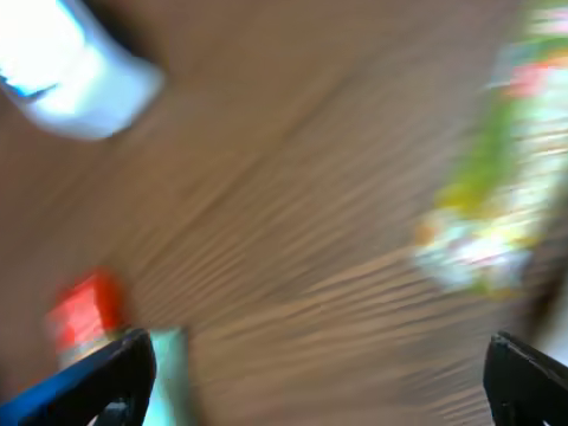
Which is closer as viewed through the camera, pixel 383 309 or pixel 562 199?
pixel 562 199

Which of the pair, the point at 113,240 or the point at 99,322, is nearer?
the point at 99,322

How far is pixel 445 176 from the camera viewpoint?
0.709ft

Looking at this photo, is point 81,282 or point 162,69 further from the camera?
point 81,282

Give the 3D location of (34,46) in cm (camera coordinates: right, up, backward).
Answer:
(-20.3, 13.6, -33.0)

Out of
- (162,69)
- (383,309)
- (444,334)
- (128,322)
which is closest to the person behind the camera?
(444,334)

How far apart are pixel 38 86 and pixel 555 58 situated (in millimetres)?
377

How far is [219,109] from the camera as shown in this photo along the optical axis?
0.317 m

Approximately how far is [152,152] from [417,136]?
0.805 feet

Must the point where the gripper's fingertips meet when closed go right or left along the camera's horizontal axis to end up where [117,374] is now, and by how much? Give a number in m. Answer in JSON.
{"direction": "left", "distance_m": 0.043}

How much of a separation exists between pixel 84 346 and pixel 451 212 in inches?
14.13

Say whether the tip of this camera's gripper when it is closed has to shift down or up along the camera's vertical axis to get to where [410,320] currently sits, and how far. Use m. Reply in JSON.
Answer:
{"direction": "down", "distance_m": 0.032}

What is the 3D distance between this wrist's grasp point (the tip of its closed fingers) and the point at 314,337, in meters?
0.185

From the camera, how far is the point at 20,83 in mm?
350

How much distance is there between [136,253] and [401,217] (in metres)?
0.263

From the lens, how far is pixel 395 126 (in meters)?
0.233

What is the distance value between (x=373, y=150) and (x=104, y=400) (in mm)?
203

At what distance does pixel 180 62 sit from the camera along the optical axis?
1.121 feet

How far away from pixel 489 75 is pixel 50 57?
332 mm

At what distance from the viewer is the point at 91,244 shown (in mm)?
426

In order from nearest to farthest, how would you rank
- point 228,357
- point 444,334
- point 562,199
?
point 562,199 < point 444,334 < point 228,357

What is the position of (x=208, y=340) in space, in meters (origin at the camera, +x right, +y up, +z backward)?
(-0.062, -0.107, -0.330)

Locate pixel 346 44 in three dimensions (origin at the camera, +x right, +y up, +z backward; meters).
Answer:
(0.042, 0.112, -0.251)

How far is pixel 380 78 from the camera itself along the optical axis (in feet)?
0.780

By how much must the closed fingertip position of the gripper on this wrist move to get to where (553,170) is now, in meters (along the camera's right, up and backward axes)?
(0.104, 0.052, -0.055)

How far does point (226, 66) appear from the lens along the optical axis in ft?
1.021

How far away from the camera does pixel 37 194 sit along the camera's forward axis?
1.607ft
